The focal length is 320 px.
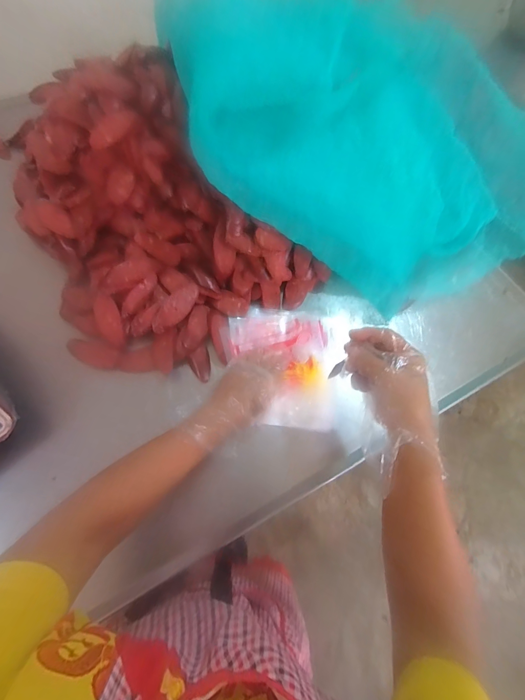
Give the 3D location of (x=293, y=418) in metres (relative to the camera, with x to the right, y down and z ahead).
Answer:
(0.047, 0.105, 0.486)

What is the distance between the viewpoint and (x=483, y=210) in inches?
23.28

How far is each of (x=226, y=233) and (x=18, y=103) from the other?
74.3 cm

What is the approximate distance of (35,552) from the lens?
264 mm

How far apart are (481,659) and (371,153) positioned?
1.882 m

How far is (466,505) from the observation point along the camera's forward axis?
4.261ft

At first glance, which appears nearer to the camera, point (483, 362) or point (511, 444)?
point (483, 362)

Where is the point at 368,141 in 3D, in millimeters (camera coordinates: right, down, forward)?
(163, -320, 489)

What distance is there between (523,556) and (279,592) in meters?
1.300

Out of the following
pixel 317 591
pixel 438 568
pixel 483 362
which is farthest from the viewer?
pixel 317 591

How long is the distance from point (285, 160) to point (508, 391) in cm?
155.3

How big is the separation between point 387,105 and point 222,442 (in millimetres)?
567

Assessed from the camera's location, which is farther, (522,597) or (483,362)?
(522,597)

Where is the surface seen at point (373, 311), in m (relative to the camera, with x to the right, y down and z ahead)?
(0.199, -0.069, 0.572)

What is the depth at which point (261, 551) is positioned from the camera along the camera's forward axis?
114.8 centimetres

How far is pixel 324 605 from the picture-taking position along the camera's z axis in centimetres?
113.6

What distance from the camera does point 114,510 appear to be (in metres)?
0.313

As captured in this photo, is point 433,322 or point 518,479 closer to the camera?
point 433,322

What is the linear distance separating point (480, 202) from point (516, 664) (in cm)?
177.7

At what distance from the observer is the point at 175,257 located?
22.06 inches

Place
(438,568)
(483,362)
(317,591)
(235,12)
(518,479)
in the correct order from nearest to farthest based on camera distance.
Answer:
(438,568)
(235,12)
(483,362)
(317,591)
(518,479)

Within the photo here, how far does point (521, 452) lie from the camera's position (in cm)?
140.4

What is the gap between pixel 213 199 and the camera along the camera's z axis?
518 millimetres
